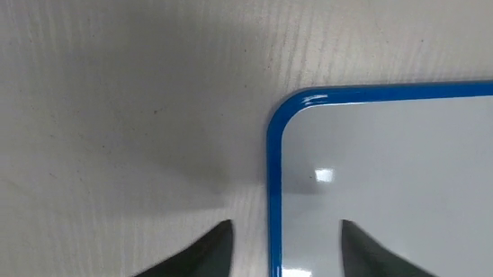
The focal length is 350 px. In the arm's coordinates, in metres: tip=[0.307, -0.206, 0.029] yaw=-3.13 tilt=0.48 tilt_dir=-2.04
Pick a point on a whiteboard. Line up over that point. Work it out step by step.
Whiteboard: pixel (454, 173)
Going straight down, the gripper lands at: (276, 205)
Error right in the picture ≈ 0.096 m
Error up in the picture ≈ 0.007 m
Picture right, in the arm's axes = (cos(yaw), sin(yaw)) = (cos(-3.13), sin(-3.13)) = (-1.000, -0.012)
Picture up, in the arm's axes = (-sin(yaw), cos(yaw)) = (0.012, -1.000)
Move = error right · picture right + error up · picture up = 0.096 · (-1.000, -0.012) + 0.007 · (0.012, -1.000) = (-0.096, -0.008) m
New position = tip + move = (0.307, -0.206) + (-0.096, -0.008) = (0.211, -0.214) m
Distance to move = √((-0.096)² + (-0.008)²) = 0.096 m
Lined up already (within 0.02 m)? 0.096 ≥ 0.02, so no
